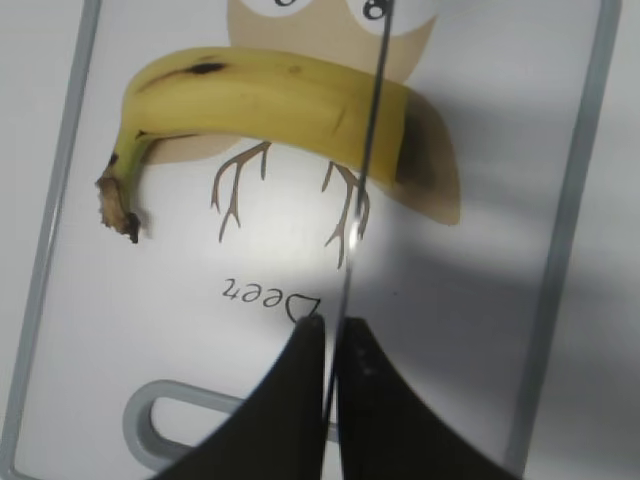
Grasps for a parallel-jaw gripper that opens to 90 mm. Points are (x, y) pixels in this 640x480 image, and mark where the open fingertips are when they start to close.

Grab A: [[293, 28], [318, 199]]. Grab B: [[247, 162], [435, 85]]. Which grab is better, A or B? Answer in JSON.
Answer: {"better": "A", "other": "slips"}

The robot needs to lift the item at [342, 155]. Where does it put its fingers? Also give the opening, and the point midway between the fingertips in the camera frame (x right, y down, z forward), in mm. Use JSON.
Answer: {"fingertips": [[226, 28], [255, 177]], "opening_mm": 63, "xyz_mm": [-34, -51, 205]}

